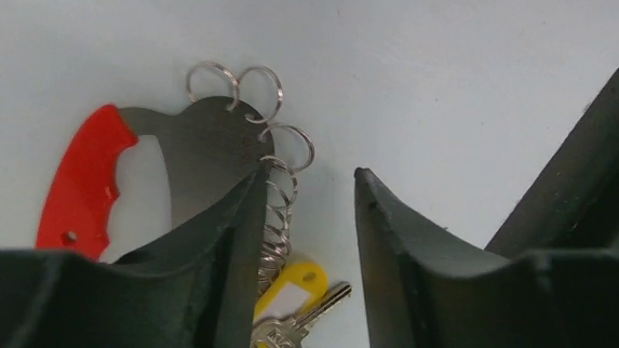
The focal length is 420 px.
[request] How big is the gap between the gripper tips and the key seen at (282, 336) (millimetres)?
[reply] 83 millimeters.
